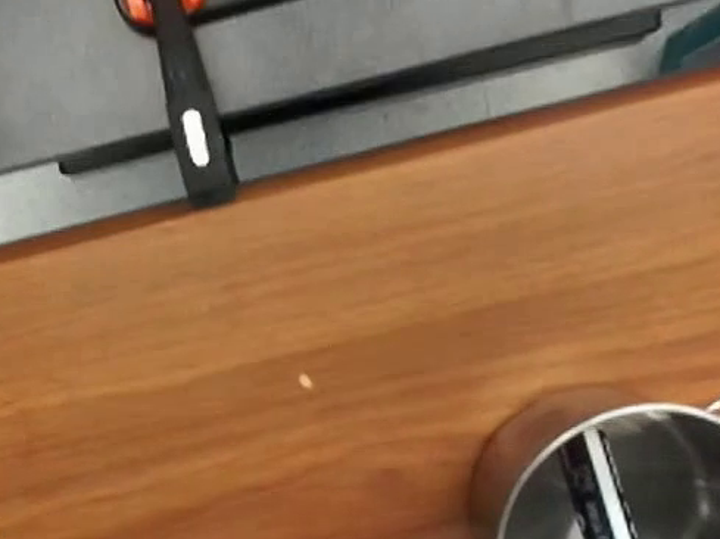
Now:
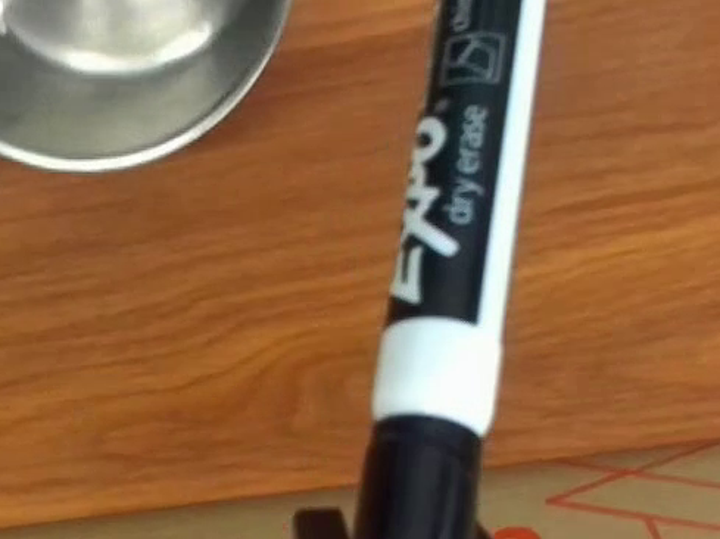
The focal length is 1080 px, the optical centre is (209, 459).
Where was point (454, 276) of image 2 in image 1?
moved
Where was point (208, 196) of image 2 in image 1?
out of view
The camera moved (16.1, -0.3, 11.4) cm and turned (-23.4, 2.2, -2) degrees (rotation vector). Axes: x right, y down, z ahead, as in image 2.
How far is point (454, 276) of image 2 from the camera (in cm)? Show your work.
Same point in image 1: it moved, so can't triangulate
Depth ~ 15.7 cm
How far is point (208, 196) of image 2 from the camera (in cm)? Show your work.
Same point in image 1: out of view, so can't triangulate
Depth ~ 33.2 cm
